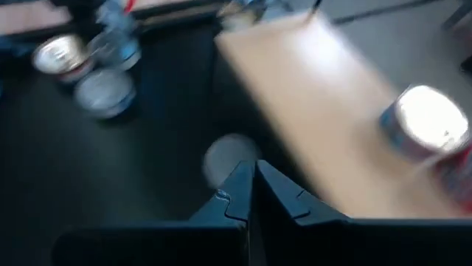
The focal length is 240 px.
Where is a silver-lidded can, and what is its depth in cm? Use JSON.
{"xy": [63, 60], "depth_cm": 41.6}
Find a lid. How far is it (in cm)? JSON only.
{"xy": [105, 87], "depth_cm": 43.2}
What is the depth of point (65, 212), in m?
0.354
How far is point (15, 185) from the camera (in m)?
0.362
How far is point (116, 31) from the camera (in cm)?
45.7
